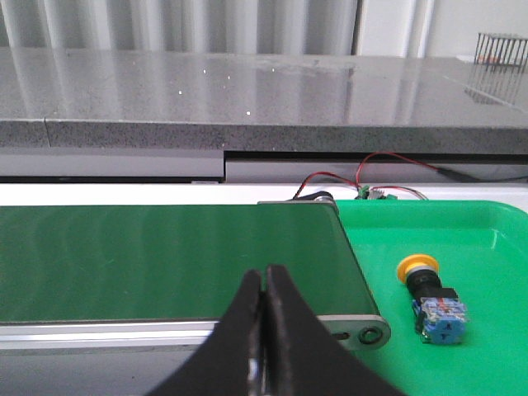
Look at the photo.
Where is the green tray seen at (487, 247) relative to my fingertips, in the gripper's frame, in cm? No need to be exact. Right by 25 centimetres, down by 15 centimetres and forward by 31 centimetres.
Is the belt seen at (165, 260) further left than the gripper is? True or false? True.
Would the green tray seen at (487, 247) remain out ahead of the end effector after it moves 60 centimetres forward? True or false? False.
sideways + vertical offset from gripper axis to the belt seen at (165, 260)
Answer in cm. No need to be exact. Left by 8 centimetres and down by 9 centimetres.
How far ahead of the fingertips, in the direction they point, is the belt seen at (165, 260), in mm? Approx. 176 millimetres.
